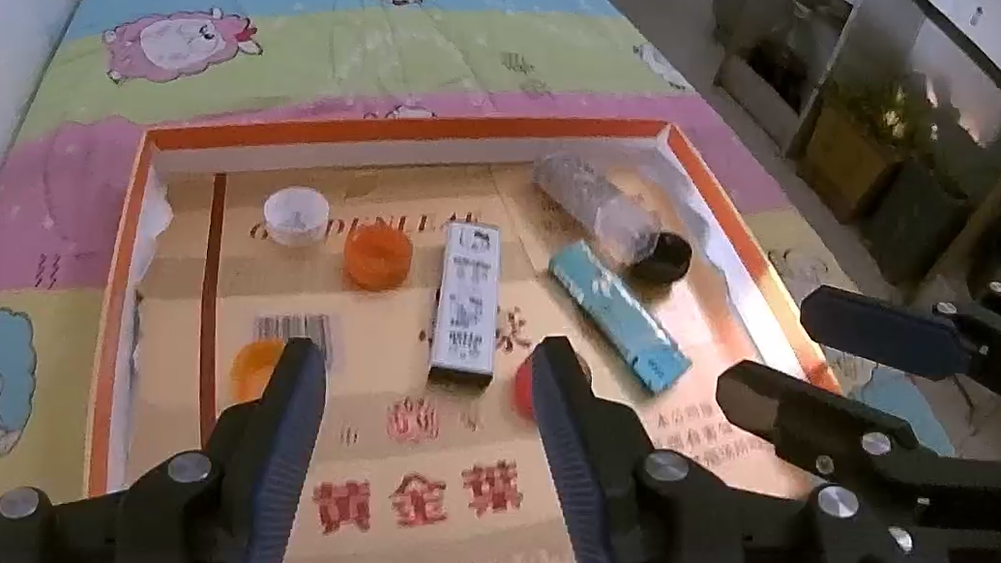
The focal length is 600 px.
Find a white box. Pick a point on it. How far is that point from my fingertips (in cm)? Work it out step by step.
Where the fingertips would meet: pixel (429, 350), depth ~ 13.1 cm
White box: pixel (467, 302), depth ~ 24.4 cm
Ahead = object depth - fingertip depth = 24.4 - 13.1 = 11.3 cm
Right of the fingertips ~ 1.5 cm
Down from the fingertips ~ 0.9 cm
Distance = sqrt(ahead**2 + right**2 + down**2) = sqrt(11.3**2 + 1.5**2 + 0.9**2) = 11.4 cm
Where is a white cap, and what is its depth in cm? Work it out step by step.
Location: (295, 216)
Edges: (262, 216), (330, 216)
Size in pixels = 330 - 262 = 68 px
True size ~ 3.2 cm
Depth = focal length * true size / size in pixels = 600 * 3.2 / 68 = 28.2 cm
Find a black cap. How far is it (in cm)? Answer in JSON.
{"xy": [662, 257], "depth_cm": 27.8}
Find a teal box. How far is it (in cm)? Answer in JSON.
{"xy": [619, 302], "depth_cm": 25.6}
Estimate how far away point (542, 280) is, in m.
0.275
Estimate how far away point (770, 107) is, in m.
1.358
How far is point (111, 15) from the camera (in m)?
0.427
